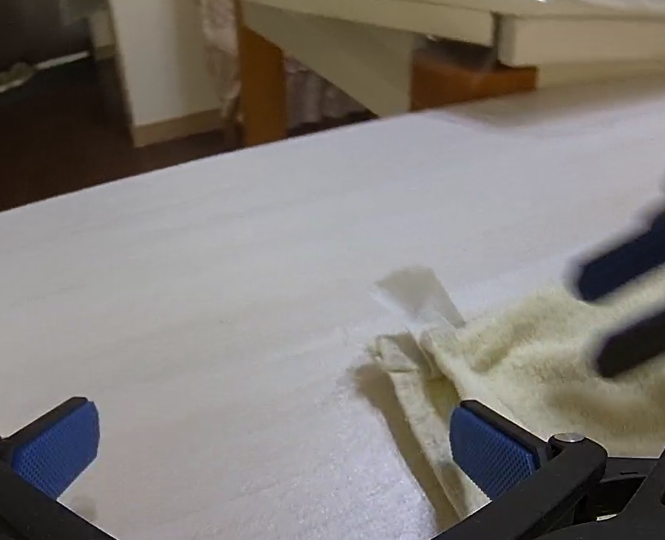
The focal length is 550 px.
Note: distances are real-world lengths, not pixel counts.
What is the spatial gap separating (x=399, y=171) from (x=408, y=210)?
4.3 cm

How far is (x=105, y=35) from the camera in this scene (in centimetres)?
256.2

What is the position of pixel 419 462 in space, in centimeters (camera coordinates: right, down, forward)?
(2.9, 6.1, 16.8)

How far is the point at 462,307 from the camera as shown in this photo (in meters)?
0.225

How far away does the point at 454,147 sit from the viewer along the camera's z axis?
1.133ft

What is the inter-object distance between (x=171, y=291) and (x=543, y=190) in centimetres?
21.1

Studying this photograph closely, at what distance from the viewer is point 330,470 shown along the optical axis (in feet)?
0.544

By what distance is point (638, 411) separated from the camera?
0.173m

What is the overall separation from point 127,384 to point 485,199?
0.206 m

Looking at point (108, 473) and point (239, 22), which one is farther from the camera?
point (239, 22)

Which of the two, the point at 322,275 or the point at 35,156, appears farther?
the point at 35,156

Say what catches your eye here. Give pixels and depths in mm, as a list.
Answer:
- towel [604,396]: 179 mm

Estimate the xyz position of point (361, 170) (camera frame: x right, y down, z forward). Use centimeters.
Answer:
(1.8, -5.8, 32.1)

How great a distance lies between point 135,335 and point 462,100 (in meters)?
0.332

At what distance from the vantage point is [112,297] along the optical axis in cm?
23.3

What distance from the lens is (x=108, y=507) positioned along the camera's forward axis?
0.152 m

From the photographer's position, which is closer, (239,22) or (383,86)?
(383,86)

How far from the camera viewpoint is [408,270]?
246 mm
